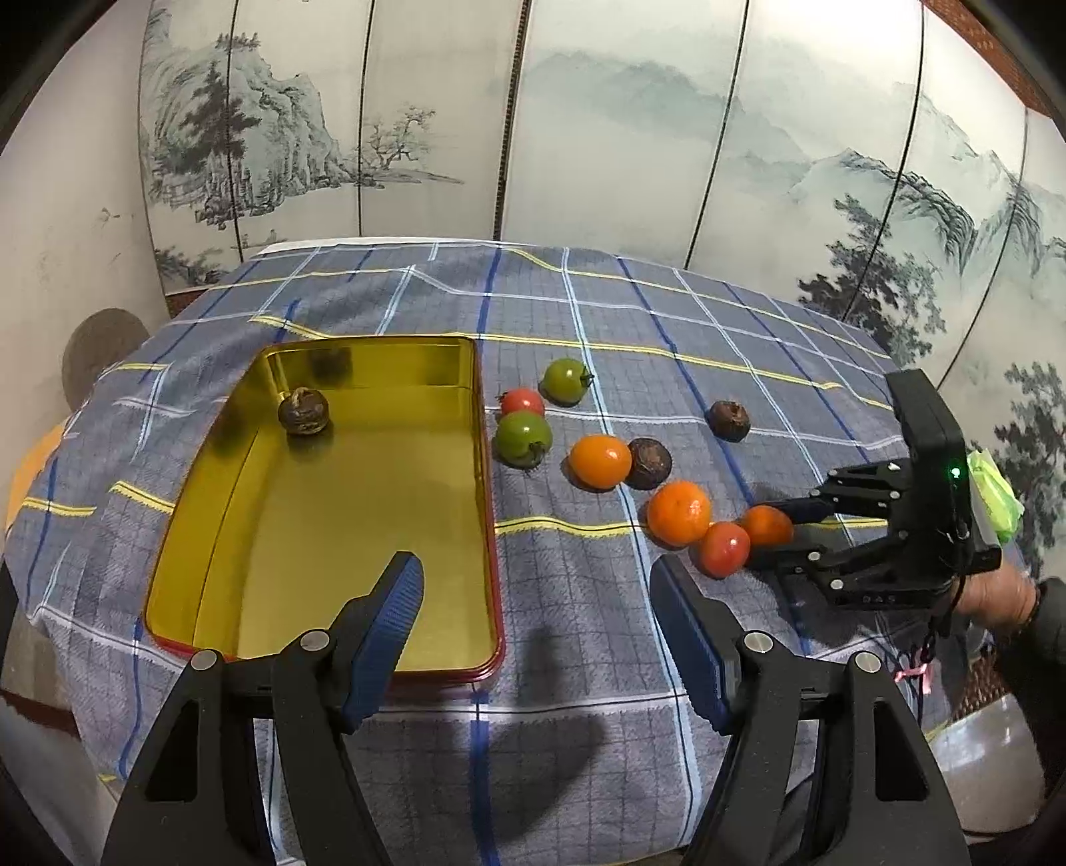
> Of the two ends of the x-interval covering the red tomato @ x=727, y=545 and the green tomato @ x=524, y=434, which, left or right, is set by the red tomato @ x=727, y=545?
right
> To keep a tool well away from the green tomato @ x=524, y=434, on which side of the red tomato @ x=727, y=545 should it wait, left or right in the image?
right
